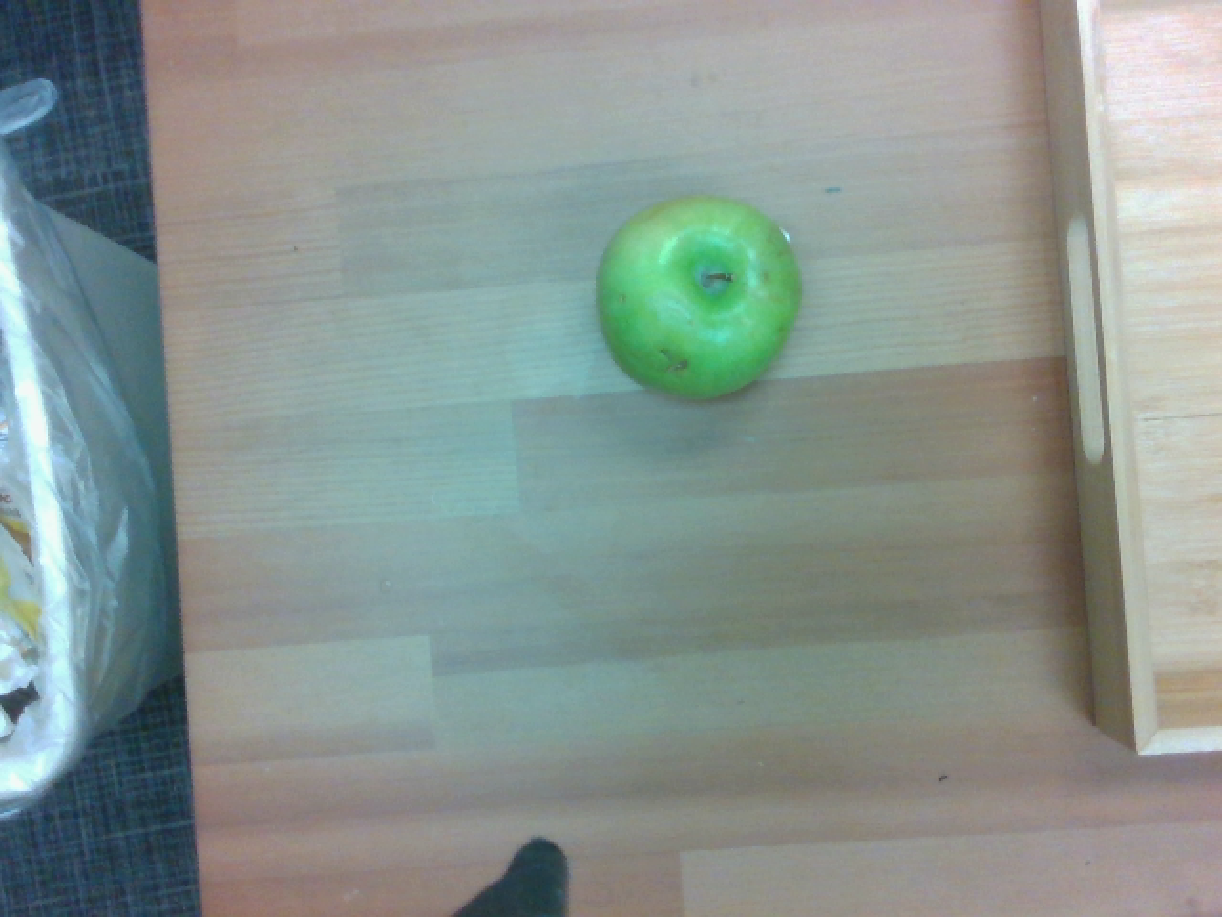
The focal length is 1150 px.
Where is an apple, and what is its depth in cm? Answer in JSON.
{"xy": [699, 295], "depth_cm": 37.7}
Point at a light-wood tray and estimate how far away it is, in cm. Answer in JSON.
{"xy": [1116, 381], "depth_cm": 37.4}
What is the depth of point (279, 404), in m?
0.42
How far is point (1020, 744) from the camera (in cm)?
41.0
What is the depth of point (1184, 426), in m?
0.41
